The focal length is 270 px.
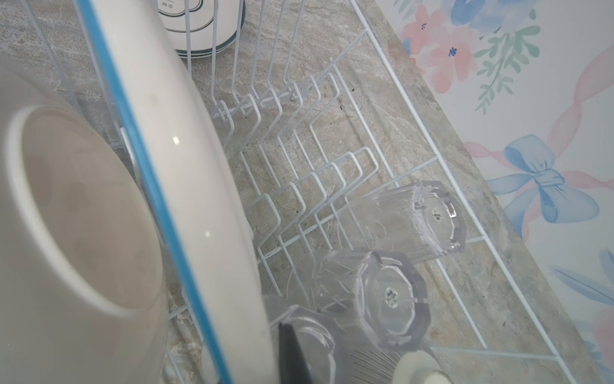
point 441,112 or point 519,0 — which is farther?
point 441,112

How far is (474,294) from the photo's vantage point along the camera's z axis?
1.434 feet

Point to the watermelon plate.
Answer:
(167,145)

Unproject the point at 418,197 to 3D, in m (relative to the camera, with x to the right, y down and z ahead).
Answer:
(0.095, 0.004, 0.260)

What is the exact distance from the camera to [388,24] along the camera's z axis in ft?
1.797

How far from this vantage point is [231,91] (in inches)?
12.57

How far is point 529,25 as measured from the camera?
439 mm

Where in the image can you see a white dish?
[24, 238]

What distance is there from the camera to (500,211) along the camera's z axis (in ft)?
1.774

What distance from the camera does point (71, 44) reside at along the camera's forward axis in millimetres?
236

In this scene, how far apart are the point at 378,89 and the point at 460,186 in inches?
8.08

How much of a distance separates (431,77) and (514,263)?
0.330 m

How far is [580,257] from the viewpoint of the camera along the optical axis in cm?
50.6

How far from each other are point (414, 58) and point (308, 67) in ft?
0.846

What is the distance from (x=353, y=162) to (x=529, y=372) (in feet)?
1.238

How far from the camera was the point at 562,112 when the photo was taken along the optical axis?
1.488 feet

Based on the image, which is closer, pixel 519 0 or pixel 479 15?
pixel 519 0

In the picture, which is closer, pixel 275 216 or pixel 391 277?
pixel 391 277

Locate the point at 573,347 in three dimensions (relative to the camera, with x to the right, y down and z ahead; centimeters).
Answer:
(42.2, 23.5, 52.2)
